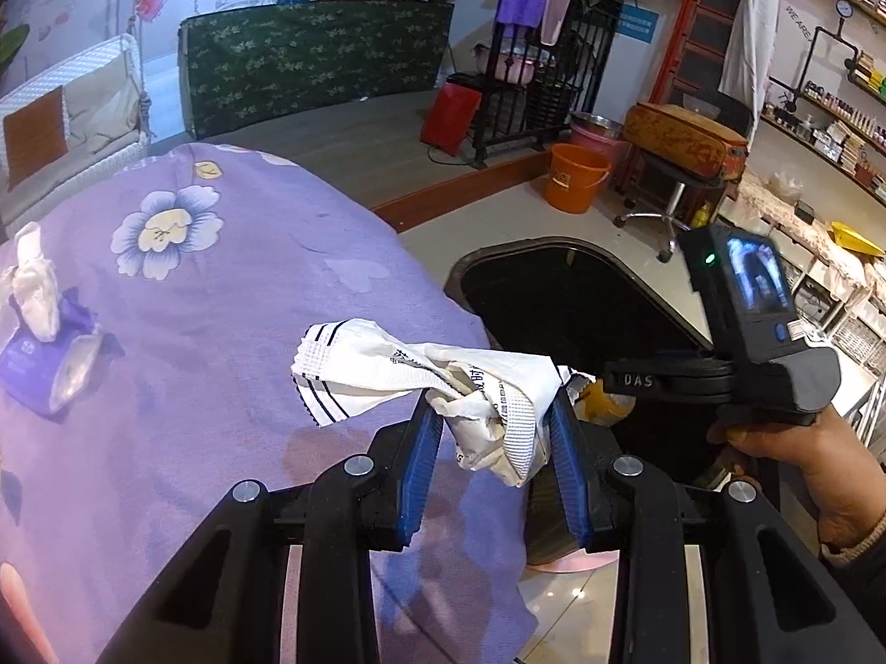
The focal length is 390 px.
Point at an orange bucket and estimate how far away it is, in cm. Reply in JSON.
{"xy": [580, 169], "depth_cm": 160.4}
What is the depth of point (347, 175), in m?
1.416
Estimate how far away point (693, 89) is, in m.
1.548
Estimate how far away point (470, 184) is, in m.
1.600
